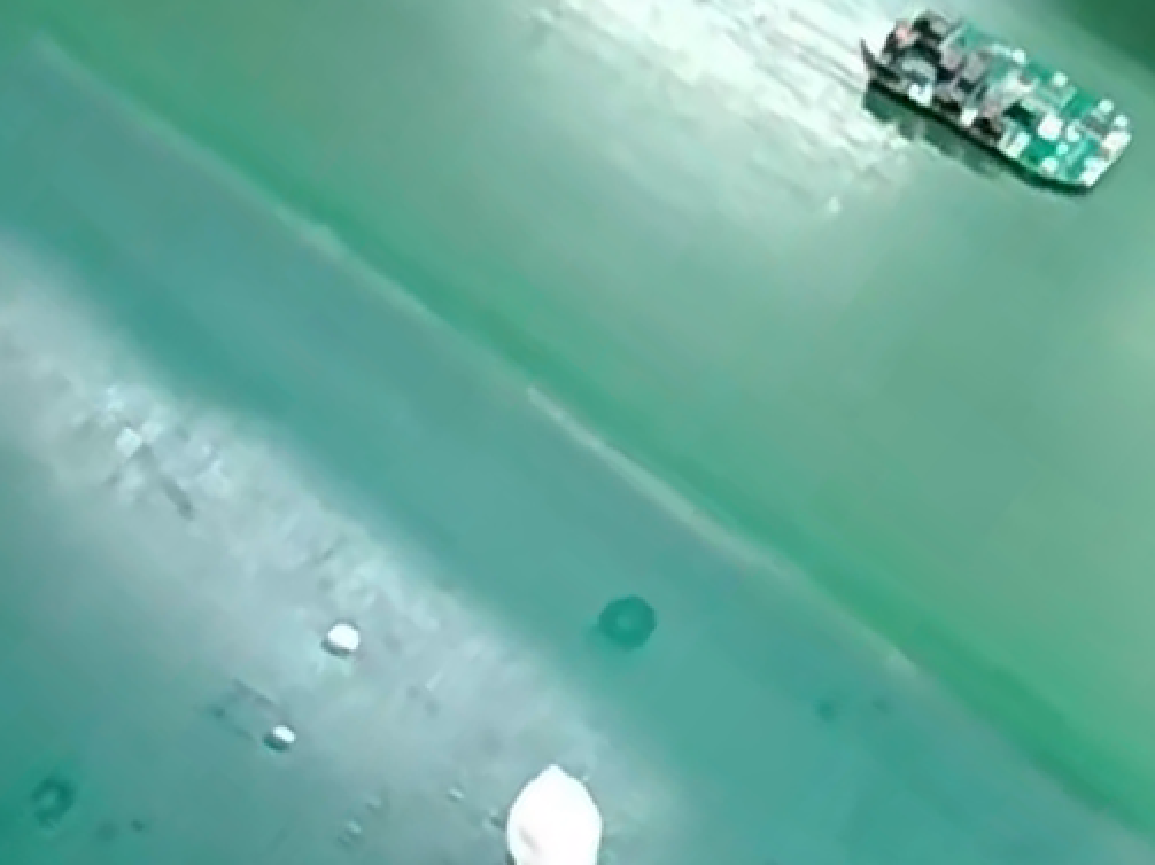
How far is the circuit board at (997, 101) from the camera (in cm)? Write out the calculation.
Endpoints: (886, 33), (1114, 164)
Real size ≈ 9.2 cm
Size in the image = √((1114 - 886)² + (164 - 33)²) = 263 px
Focal length ≈ 1600 px
Distance from the camera = focal length · real size / size in the image = 1600 · 9.2 / 263 = 56.0 cm
